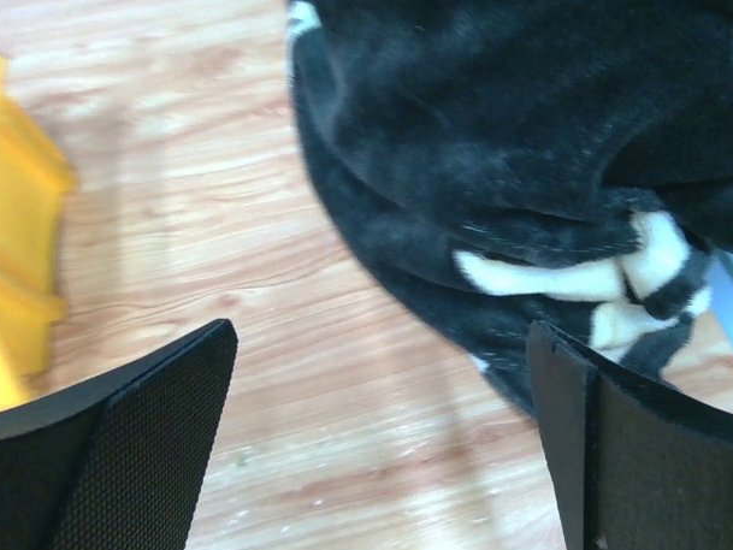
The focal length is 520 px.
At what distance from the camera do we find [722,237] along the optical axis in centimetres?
19.2

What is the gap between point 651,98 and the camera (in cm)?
15.7

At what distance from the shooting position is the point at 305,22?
0.322 metres

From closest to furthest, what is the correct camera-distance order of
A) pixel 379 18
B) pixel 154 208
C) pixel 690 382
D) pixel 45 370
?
pixel 379 18, pixel 690 382, pixel 45 370, pixel 154 208

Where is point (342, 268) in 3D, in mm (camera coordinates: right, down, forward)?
(-13, -4, 305)

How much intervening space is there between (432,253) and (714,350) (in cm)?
16.8

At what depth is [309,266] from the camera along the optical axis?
12.06 inches

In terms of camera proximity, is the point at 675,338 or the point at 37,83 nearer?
the point at 675,338

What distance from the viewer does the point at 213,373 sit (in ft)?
0.442

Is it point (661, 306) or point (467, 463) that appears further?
point (467, 463)

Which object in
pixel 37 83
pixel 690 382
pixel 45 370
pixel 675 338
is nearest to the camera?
pixel 675 338

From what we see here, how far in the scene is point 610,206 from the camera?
0.200m

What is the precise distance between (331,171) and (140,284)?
129mm

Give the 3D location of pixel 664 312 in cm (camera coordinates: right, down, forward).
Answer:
(13.0, 1.6, 21.6)

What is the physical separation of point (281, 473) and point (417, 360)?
8.8 centimetres

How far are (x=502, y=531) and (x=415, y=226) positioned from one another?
0.151 m

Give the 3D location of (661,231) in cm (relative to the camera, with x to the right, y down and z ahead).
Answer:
(12.4, -1.8, 20.9)

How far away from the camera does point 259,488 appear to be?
256 millimetres

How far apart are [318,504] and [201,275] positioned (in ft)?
0.473

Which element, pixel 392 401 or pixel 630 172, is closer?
pixel 630 172

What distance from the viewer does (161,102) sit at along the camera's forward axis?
14.53 inches

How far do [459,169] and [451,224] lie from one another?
2.4cm

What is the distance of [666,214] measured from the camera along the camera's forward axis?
20.9cm
